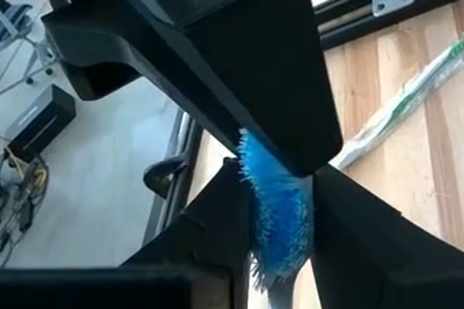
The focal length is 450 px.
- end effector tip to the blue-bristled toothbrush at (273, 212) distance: 0.9 inches.
